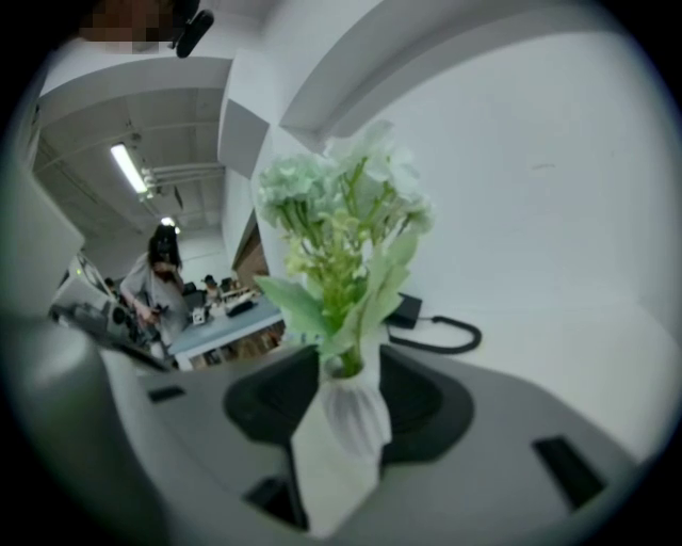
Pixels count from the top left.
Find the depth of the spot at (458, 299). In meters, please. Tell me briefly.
Maybe 0.332 metres.

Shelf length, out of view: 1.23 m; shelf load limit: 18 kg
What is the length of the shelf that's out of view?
1.23 m

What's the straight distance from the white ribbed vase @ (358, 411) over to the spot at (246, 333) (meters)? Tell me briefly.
Straight line: 0.898 metres.

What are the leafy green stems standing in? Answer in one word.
Vase

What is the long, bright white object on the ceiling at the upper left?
It is a ceiling light.

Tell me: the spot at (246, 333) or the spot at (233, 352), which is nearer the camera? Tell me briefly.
The spot at (246, 333), it seems.

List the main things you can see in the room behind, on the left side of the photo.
A person, a table, ceiling lights

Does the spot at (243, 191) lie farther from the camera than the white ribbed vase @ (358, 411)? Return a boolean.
True

